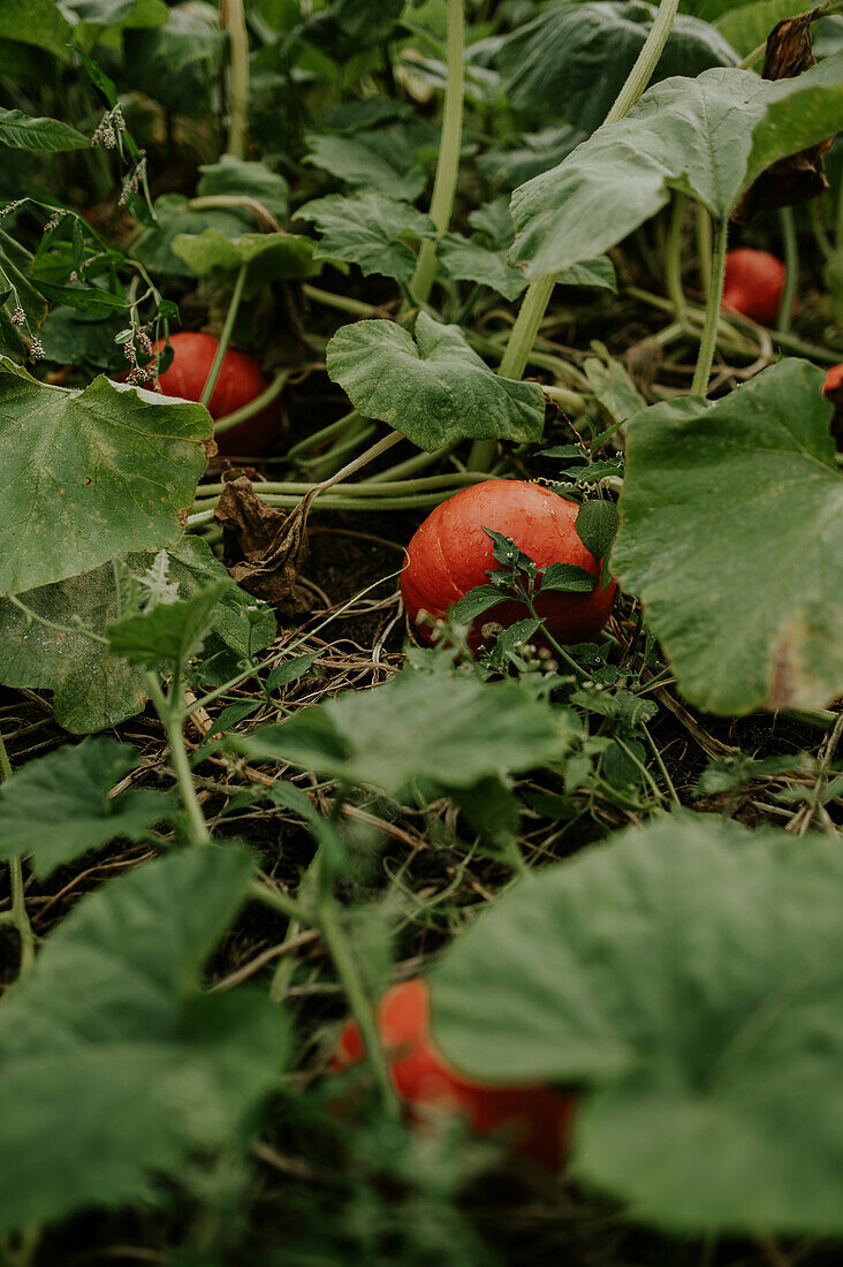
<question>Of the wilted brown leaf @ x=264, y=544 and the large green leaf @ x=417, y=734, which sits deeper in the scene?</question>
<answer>The wilted brown leaf</answer>
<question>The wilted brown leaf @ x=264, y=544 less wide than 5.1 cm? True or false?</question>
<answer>False</answer>
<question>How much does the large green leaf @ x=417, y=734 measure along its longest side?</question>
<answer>Approximately 20 cm</answer>
